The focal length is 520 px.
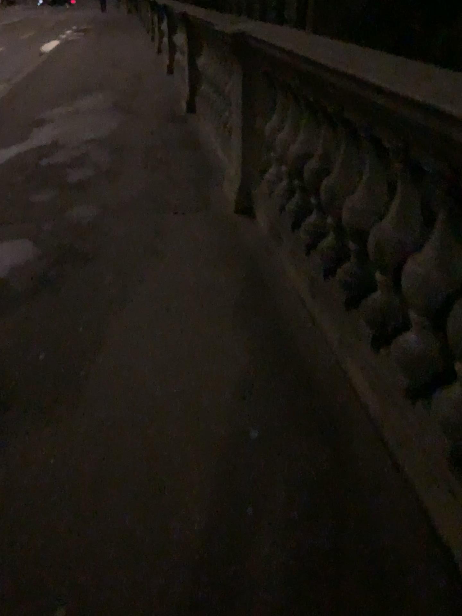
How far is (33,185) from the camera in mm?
4023

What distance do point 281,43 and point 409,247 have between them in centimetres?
122

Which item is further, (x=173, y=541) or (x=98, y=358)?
(x=98, y=358)

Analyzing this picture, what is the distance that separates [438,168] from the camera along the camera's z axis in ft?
4.53

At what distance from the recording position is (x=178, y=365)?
2055 millimetres

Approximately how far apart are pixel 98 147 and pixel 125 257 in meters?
2.46

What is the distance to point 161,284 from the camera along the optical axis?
8.63ft

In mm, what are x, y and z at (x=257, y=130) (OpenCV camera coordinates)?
(169, -1053, 3166)

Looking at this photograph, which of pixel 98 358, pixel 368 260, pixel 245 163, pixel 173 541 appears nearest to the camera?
pixel 173 541

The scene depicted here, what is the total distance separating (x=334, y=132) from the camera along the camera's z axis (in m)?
2.18

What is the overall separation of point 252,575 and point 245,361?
0.89 m

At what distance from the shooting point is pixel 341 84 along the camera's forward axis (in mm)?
1648

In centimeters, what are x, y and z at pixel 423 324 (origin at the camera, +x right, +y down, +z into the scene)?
(58, 7, 153)

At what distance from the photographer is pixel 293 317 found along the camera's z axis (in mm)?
2350

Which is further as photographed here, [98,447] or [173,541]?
[98,447]

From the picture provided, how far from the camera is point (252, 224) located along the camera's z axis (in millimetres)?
3299

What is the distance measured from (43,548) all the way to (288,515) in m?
0.68

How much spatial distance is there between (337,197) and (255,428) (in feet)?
3.43

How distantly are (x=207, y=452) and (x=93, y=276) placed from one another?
1.38 meters

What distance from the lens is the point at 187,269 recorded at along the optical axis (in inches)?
109

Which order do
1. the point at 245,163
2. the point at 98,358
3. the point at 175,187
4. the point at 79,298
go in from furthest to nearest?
the point at 175,187, the point at 245,163, the point at 79,298, the point at 98,358

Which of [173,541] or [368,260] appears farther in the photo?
[368,260]

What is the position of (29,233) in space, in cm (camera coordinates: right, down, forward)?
(-127, -43, 325)
